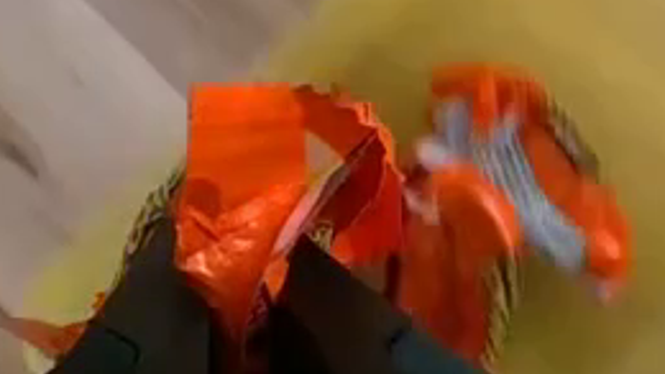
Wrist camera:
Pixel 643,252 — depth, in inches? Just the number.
10.0

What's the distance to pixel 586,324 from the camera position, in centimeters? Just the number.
25.4

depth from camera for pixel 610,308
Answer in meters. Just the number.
0.254

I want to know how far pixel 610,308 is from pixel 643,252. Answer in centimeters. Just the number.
1.8

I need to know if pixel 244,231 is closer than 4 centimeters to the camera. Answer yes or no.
no

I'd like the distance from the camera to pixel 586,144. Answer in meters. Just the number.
0.253

